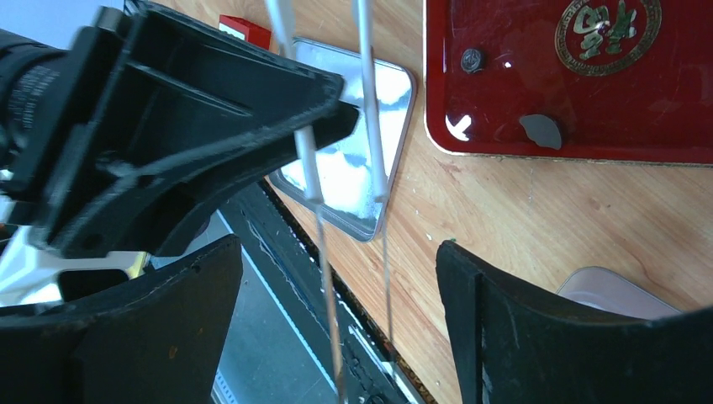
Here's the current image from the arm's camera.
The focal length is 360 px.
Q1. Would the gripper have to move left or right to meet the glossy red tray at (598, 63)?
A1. right

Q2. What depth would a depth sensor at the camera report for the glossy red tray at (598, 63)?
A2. around 0.233 meters

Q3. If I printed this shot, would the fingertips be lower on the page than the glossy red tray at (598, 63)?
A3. yes

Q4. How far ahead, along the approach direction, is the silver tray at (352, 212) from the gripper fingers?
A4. around 0.168 meters

